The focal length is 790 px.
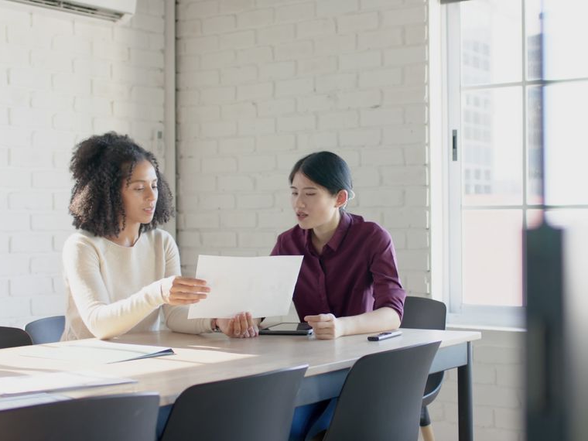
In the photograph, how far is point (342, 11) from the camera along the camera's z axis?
11.7 ft

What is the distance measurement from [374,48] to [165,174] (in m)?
1.28

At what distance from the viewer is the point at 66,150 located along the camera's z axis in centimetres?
371

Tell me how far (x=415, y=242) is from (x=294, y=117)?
857 mm

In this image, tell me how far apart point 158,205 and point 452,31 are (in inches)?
63.3

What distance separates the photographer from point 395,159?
135 inches

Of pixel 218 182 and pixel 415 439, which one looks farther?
pixel 218 182

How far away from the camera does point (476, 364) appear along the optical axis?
325 cm

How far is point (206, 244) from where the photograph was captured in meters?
4.03

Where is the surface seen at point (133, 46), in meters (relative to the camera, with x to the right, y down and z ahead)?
(-0.80, -0.86, 3.97)

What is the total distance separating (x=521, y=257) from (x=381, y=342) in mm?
1682

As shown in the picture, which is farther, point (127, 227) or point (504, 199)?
point (504, 199)

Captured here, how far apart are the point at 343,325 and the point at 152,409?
105 cm

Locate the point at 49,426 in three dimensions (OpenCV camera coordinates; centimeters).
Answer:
(-34, 29, 113)

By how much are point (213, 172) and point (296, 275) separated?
6.31ft

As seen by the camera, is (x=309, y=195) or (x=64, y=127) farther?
(x=64, y=127)

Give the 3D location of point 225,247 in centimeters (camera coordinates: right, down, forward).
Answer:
(-34, 14, 396)

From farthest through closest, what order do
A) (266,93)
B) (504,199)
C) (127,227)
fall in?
(266,93) > (504,199) > (127,227)

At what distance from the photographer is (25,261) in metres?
3.55

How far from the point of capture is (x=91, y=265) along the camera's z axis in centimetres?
233

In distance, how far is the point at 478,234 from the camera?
340 cm

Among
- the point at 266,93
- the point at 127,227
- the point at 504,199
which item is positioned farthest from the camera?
the point at 266,93

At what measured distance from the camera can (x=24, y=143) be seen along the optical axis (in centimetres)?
355
